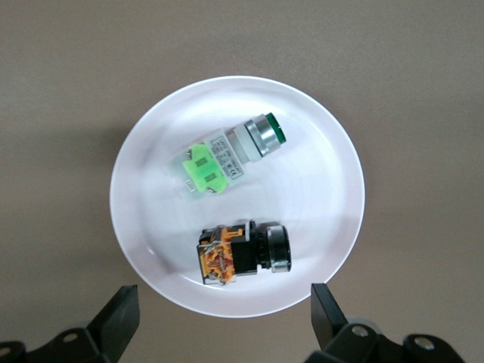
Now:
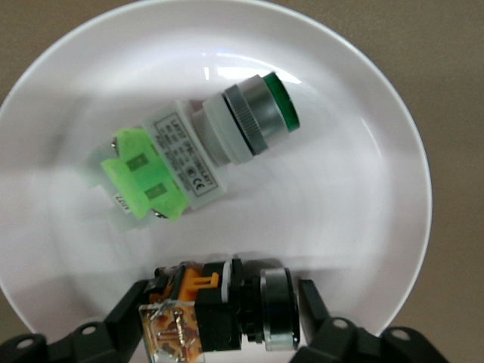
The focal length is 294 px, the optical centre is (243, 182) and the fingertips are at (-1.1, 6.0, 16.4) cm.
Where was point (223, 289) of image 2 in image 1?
[246, 235]
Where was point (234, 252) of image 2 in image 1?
[251, 218]
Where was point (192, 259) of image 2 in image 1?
[225, 223]
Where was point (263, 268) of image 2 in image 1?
[268, 226]
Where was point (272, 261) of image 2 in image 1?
[274, 223]
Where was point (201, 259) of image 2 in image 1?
[230, 223]
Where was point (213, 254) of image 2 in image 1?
[238, 219]
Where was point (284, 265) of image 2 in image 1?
[281, 224]
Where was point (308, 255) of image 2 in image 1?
[296, 219]
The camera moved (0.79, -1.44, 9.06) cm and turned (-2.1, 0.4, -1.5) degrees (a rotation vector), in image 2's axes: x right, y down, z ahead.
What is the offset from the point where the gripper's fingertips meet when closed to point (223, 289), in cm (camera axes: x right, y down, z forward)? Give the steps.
In image 1: (246, 235)
Lens distortion: small
With the camera's turn undone = (246, 235) rotated by (2.1, -0.4, 1.5) degrees = (243, 224)
Shift in y = 224 − 289 = -65 px
Pixels from centre = 224 − 182 = 42 px
Depth = (focal length × move down − pixels from centre × move ahead) / shift = (294 × (-1.44) − 42 × 9.06) / (-65) = (-423.36 − 380.52) / (-65) = -803.88 / (-65) = 12.4 cm
Right of the camera = (x − centre x) × depth / focal length = (223 − 243) × 12.4 / 294 = -0.8 cm
Down from the camera = (y − centre y) × depth / focal length = (289 − 182) × 12.4 / 294 = 4.5 cm
From the fingertips = (right, down, depth) − fingertips = (-0.8, 4.5, 12.4) − (-1.1, 6.0, 16.4) = (0.3, -1.5, -4.0) cm
If I closed now, would that point be between the fingertips? no
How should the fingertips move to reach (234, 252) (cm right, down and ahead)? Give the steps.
In image 1: (251, 218)
Lens distortion: small
With the camera's turn undone = (251, 218) rotated by (2.1, -0.4, 1.5) degrees = (248, 207)
Shift in y = 207 − 252 = -45 px
Pixels from centre = 207 − 182 = 25 px
Depth = (focal length × move down − pixels from centre × move ahead) / shift = (294 × (-1.44) − 25 × 9.06) / (-45) = (-423.36 − 226.5) / (-45) = -649.86 / (-45) = 14.4 cm
Right of the camera = (x − centre x) × depth / focal length = (234 − 243) × 14.4 / 294 = -0.4 cm
Down from the camera = (y − centre y) × depth / focal length = (252 − 182) × 14.4 / 294 = 3.4 cm
From the fingertips = (right, down, depth) − fingertips = (-0.4, 3.4, 14.4) − (-1.1, 6.0, 16.4) = (0.7, -2.6, -2.0) cm
If I closed now, would that point be between the fingertips? no
